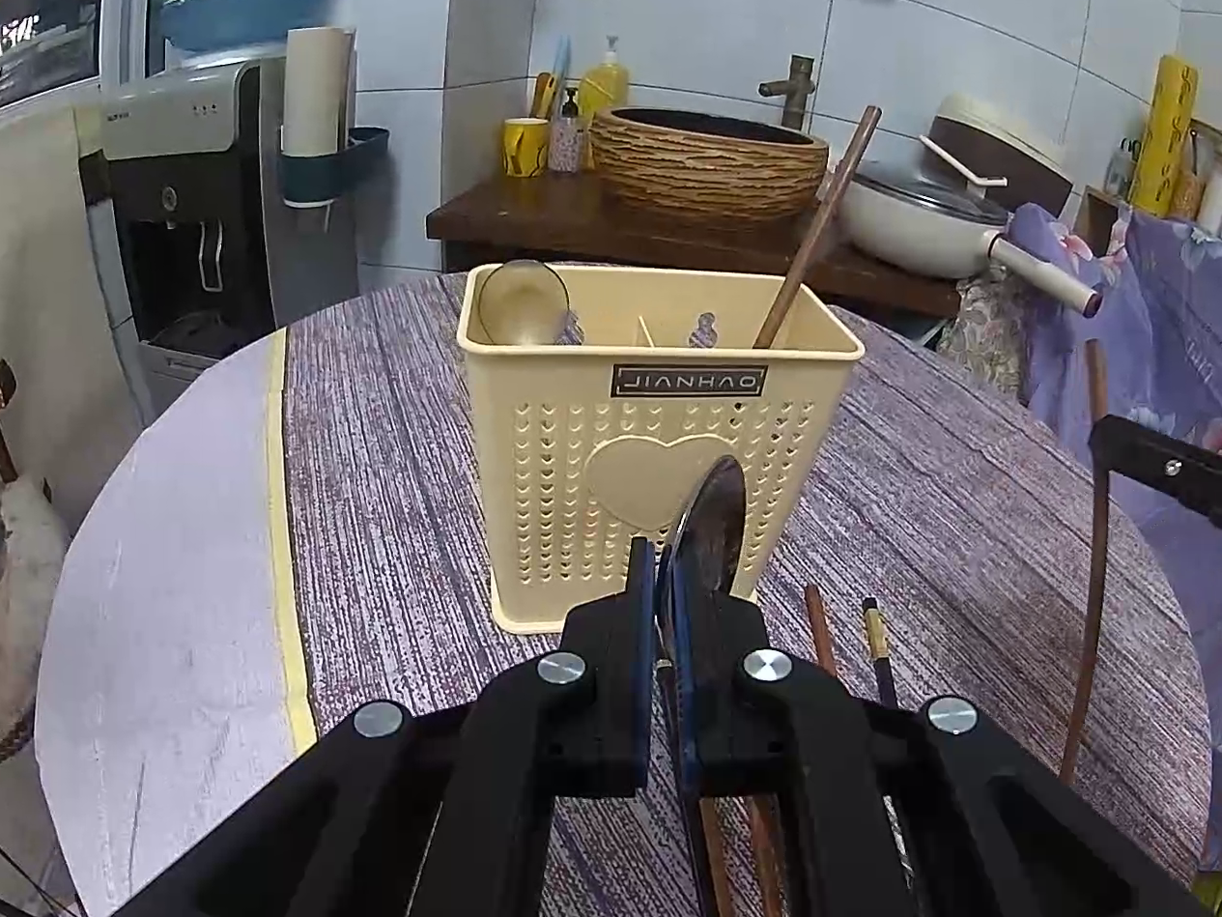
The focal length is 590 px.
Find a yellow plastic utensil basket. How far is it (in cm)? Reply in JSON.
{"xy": [592, 441], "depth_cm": 20.2}
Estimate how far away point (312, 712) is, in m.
0.20
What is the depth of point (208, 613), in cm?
22.1
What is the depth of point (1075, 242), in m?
0.74
